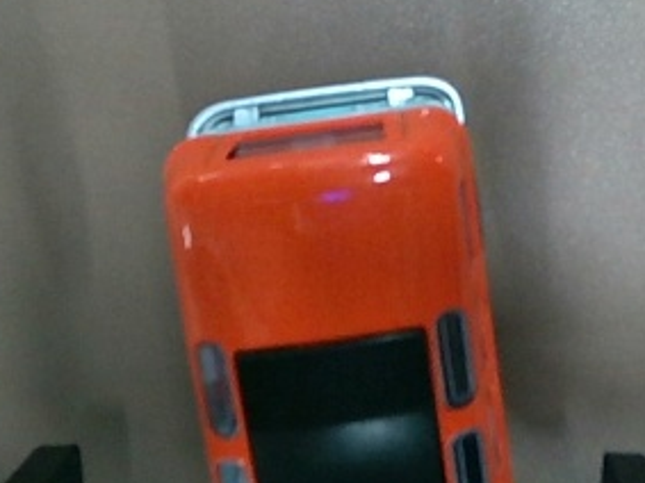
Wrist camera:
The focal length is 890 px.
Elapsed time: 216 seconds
**Guess how far the point @ (347, 399) is from the lens.**
13.2 cm

**How far into the scene is the point at (242, 240), counting from the camera?**
12.8 cm

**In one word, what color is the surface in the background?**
Gray

**Estimate the real-world distance between the point at (242, 240) and the point @ (347, 399).**
2.8 cm

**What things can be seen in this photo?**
An orange device with a dark panel and a pale frame at its top lies on a plain surface, with dark gripper tips at the bottom corners.

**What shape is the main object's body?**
Rectangular with rounded corners

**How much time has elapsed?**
The elapsed time is 216 seconds.

